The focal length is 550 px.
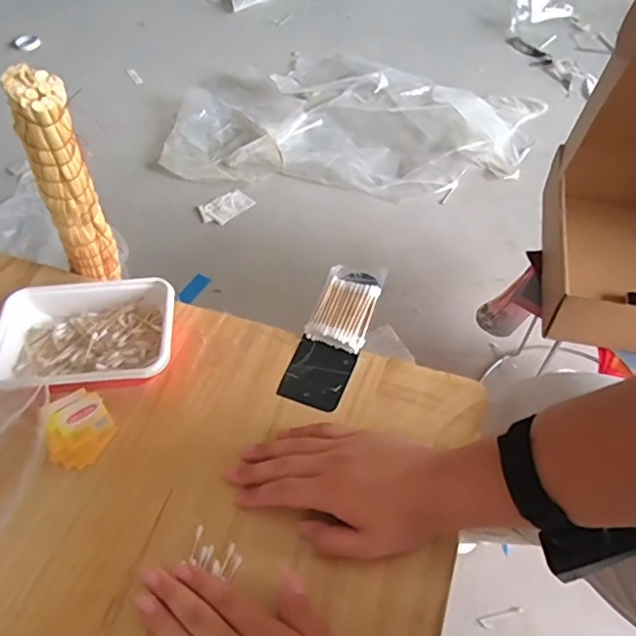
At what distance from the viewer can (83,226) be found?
529mm

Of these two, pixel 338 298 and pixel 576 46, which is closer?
pixel 338 298

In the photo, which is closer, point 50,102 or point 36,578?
point 50,102

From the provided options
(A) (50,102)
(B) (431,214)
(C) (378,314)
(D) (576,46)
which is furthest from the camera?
(D) (576,46)

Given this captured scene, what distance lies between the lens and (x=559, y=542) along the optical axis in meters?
0.376

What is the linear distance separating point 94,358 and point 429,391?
318 mm

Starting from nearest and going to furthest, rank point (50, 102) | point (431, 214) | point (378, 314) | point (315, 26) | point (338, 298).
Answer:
point (50, 102), point (338, 298), point (378, 314), point (431, 214), point (315, 26)

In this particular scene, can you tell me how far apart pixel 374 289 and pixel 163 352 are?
0.218m

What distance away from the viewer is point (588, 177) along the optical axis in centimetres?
82.6

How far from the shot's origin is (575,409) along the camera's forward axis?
0.330 meters

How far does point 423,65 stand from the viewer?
167.7cm

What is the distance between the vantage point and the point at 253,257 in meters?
1.296

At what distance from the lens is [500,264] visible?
1266 mm

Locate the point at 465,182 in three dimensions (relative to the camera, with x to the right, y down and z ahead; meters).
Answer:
(0.365, -0.336, 1.373)

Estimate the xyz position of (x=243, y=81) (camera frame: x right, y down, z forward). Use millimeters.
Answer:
(-218, -689, 1614)

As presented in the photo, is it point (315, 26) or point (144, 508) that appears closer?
point (144, 508)

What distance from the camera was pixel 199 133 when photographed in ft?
4.957

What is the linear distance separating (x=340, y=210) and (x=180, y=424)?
2.986 ft

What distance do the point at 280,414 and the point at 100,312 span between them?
22.1 centimetres

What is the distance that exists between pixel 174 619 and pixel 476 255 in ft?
3.501

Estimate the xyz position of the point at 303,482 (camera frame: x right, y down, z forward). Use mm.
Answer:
(-11, 129, 434)

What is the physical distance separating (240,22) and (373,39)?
1.505 feet

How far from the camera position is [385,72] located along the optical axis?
156.3 cm
